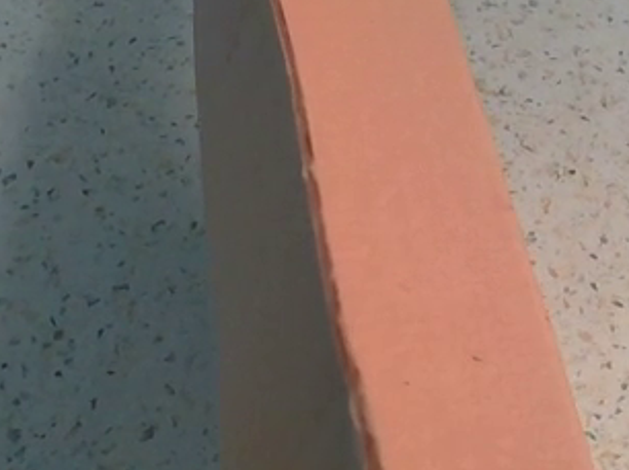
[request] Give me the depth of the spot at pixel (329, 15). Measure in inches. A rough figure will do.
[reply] ~5 in
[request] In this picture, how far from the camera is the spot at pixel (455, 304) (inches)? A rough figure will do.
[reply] ~4 in
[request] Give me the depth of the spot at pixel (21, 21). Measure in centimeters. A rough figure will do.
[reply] ~30 cm
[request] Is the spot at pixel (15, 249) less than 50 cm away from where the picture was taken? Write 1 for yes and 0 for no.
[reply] 1
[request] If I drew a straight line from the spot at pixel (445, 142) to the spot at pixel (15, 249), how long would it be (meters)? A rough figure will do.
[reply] ~0.18 m
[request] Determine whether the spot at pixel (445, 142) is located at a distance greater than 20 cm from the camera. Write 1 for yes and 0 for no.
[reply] 0
